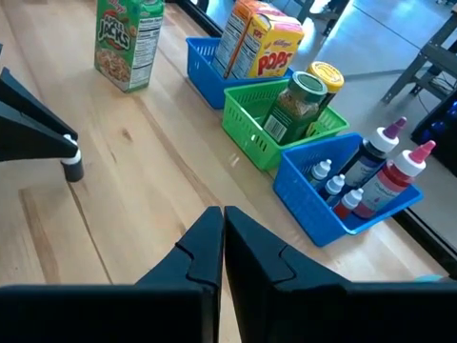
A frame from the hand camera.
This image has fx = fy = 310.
From the camera's view, can you rule out the small bottle seen at [387, 184] being to the right of the green-lidded jar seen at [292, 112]?
no
Which piece, right or left, would the green-lidded jar land in if the picture were sliced top to bottom at a point between the green-lidded jar and the small bottle seen at [387, 184]?
left
If x were measured rightward from the left edge, which of the white cap seen at [351, 198] and the image centre would have the higher x, the centre or the object?
the object
